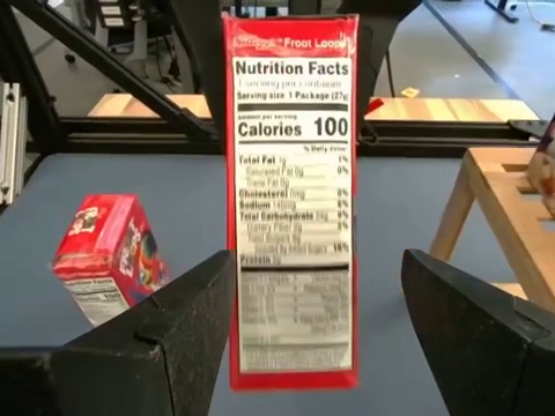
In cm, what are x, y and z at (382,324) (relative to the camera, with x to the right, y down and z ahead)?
(9.8, 10.8, 34.5)

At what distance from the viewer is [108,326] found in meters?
0.064

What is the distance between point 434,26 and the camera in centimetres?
344.6

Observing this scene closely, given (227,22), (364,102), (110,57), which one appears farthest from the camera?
(110,57)

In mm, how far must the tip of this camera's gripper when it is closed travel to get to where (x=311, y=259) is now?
6

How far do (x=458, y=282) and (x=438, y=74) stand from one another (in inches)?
117.59

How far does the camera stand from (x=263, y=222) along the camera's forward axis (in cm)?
10.9

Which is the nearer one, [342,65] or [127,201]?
[342,65]

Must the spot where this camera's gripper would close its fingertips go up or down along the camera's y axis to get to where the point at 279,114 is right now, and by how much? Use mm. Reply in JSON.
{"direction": "up", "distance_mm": 45}

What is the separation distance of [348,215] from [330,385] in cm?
5.3

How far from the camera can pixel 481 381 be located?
7.0 centimetres

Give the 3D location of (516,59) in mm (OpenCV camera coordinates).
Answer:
(1871, -1163, 2832)

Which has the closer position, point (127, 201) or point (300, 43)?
point (300, 43)

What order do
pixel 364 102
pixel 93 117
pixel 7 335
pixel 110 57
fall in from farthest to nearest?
pixel 93 117
pixel 110 57
pixel 7 335
pixel 364 102

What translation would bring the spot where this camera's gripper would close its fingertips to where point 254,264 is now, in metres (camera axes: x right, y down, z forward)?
(-0.021, -0.002, 0.001)

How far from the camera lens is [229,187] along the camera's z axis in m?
0.109

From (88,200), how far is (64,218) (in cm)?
20.0

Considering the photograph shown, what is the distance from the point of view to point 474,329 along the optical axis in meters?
0.071

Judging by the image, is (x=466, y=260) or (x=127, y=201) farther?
(x=466, y=260)

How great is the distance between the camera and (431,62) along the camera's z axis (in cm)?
279.1

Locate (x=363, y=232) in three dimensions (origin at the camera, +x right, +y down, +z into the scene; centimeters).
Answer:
(10.0, 2.9, 43.0)

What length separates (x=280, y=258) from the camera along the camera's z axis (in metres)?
0.109

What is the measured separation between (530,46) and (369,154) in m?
3.383

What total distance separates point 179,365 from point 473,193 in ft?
0.828

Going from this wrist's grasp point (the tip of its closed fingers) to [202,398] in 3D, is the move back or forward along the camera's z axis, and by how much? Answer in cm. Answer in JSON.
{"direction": "back", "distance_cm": 3.1}

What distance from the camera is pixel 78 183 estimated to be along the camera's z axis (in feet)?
1.665

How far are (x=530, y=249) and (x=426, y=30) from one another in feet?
12.310
